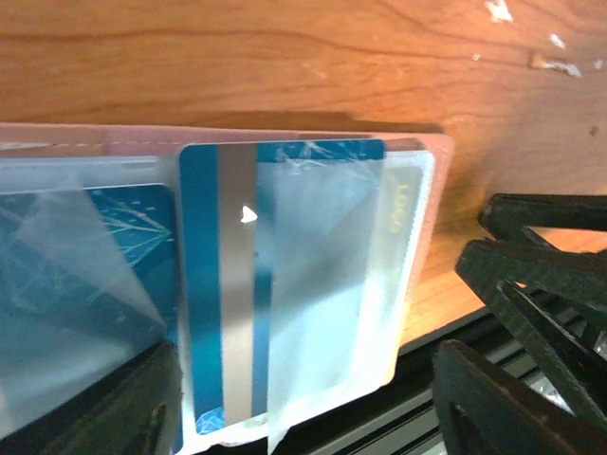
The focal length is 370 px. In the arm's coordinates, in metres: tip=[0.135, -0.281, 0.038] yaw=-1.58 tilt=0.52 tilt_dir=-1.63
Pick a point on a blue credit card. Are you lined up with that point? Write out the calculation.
Blue credit card: at (232, 184)
Spot straight below the gripper: (279, 328)
Offset right in the picture ≈ -0.010 m
Offset up in the picture ≈ 0.046 m
Picture right, in the arm's axes = (cos(yaw), sin(yaw)) = (cos(-1.58), sin(-1.58)) = (-0.009, -1.000)
Picture up, in the arm's axes = (-sin(yaw), cos(yaw)) = (1.000, -0.009)
Move = offset right × picture right + offset up × picture up = -0.010 × (-0.009, -1.000) + 0.046 × (1.000, -0.009) = (0.046, 0.010) m
Target = tip + move = (0.135, -0.281) + (0.046, 0.010) = (0.181, -0.271) m
Length of the move = √(0.046² + 0.010²) = 0.047 m
Lined up (within 0.02 m)? 0.047 ≥ 0.02, so no
